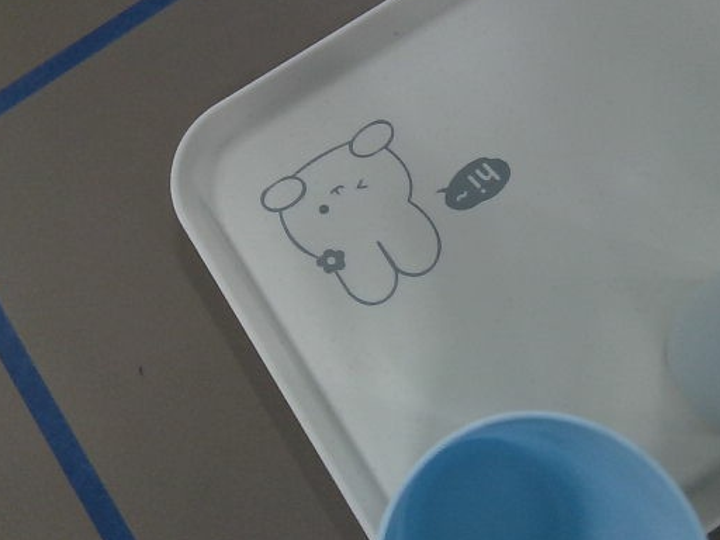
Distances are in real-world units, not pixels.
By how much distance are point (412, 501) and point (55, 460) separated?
0.13 meters

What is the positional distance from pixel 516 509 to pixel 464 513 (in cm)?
1.7

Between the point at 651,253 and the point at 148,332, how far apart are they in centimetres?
19.2

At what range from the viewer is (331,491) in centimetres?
23.5

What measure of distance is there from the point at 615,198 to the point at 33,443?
0.781 ft

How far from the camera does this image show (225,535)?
234mm

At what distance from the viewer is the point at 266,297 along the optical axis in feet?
0.81

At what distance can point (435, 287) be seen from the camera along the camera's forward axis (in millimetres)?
247

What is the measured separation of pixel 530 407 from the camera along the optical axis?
237 millimetres

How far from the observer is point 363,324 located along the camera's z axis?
0.803 ft

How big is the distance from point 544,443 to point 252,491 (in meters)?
0.10

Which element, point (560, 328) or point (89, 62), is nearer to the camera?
point (560, 328)

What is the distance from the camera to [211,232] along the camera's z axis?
0.826ft

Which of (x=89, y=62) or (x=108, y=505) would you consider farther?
(x=89, y=62)

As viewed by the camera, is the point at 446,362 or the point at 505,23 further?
the point at 505,23

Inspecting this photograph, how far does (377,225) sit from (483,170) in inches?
1.83

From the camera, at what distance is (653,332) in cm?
24.0

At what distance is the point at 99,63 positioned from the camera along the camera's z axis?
272 mm

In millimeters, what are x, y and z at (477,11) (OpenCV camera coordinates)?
(48, -106, 268)

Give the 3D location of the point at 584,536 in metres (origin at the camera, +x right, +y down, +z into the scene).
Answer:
(0.070, 0.083, 0.206)

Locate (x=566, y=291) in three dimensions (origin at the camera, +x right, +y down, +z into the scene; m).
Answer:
(0.076, 0.008, 0.245)
